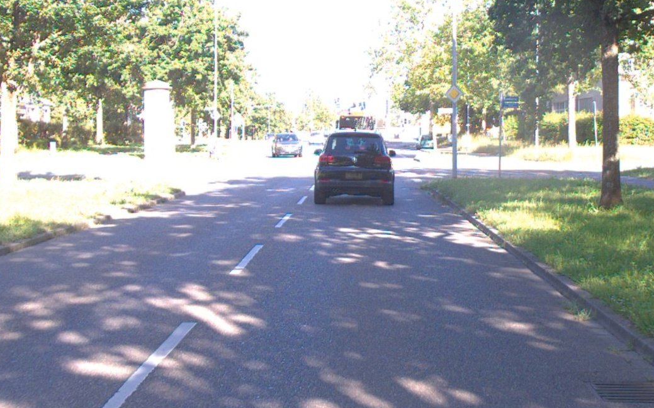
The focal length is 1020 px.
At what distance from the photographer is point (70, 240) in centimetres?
1635

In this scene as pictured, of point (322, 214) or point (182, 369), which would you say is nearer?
point (182, 369)

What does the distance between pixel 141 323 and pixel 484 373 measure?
3.18m

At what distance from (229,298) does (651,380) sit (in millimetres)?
4486

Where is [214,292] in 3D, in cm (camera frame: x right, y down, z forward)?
(-110, 83, 1021)

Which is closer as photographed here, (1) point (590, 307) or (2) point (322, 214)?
(1) point (590, 307)

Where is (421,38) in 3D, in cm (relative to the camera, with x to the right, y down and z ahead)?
(574, -958, 6109)

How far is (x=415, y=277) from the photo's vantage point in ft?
36.9

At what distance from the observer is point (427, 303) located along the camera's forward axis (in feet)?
31.4

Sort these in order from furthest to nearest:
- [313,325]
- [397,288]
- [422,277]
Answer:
[422,277] → [397,288] → [313,325]

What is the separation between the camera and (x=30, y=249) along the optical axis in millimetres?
15461

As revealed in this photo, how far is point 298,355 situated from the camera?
733 centimetres

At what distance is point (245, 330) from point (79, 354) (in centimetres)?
137

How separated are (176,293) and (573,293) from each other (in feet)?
12.9

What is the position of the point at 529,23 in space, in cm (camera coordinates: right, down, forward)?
(366, -310, 1804)

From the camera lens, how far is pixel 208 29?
59920 mm

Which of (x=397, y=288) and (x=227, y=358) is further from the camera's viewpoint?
(x=397, y=288)

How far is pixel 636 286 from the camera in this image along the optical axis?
9387 mm

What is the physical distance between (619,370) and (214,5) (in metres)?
60.1

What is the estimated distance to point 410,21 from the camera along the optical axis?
65226 millimetres

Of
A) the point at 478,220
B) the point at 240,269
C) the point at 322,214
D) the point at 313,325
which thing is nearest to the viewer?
the point at 313,325

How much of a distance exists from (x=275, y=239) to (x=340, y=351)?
7.91 metres

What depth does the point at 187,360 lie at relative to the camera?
7.21 metres
